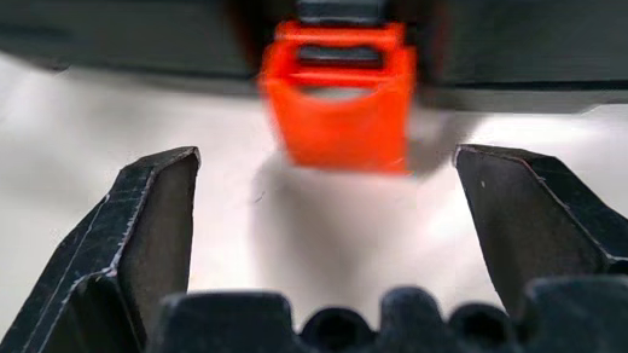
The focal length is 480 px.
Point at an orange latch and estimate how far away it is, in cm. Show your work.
Position in the image: (353, 133)
Endpoints: (266, 96), (409, 98)
Size in the image = √((409 - 266)² + (98 - 96)²) = 143 px
Actual size ≈ 2.5 cm
Distance = focal length · actual size / size in the image = 480 · 2.5 / 143 = 8.4 cm
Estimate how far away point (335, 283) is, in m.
0.112
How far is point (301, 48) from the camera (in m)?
0.086
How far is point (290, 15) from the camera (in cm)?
8.9
